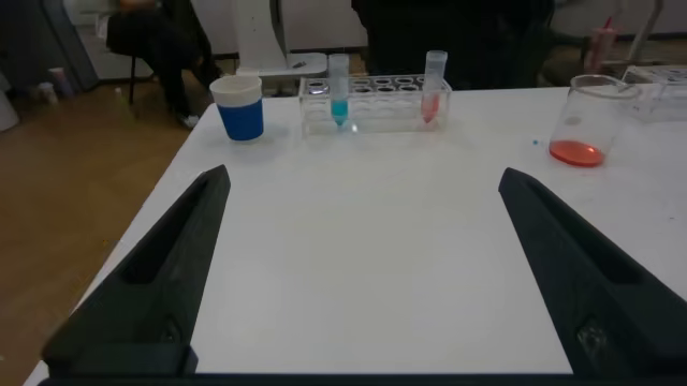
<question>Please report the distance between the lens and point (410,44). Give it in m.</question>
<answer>1.160</answer>
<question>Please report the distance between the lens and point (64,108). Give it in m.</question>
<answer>2.523</answer>
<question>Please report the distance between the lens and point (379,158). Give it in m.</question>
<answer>0.517</answer>
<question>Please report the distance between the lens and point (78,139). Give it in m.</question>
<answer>2.136</answer>
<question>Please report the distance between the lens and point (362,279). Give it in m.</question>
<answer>0.345</answer>
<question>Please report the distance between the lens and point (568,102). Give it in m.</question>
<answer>0.460</answer>
